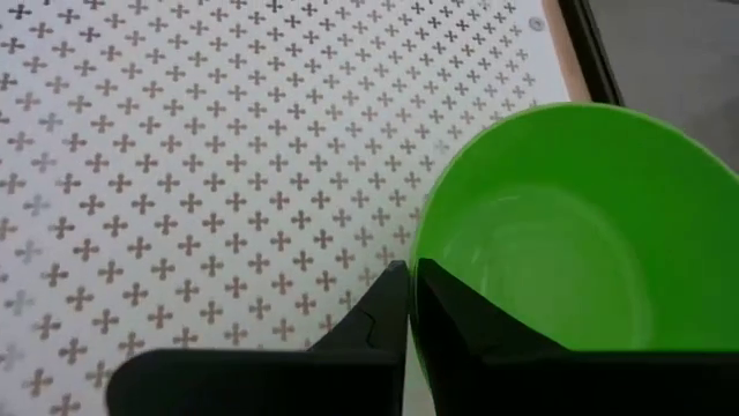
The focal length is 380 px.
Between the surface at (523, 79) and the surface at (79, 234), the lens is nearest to the surface at (79, 234).
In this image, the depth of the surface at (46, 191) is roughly 13.3 cm.
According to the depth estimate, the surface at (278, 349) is 13.2 cm from the camera.
